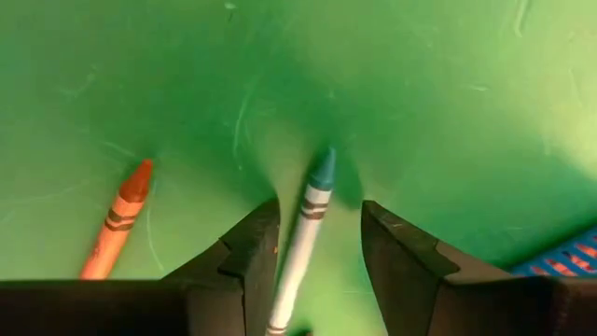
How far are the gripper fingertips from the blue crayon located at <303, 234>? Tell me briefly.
About 0.4 inches.
